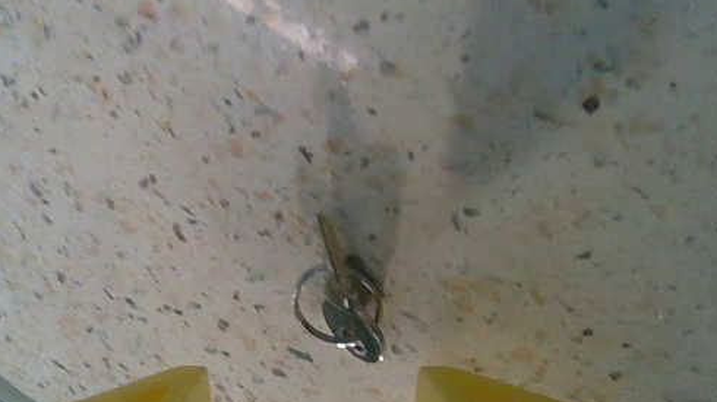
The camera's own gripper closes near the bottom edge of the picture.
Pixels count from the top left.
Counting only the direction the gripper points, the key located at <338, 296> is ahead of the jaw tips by 0.5 inches.
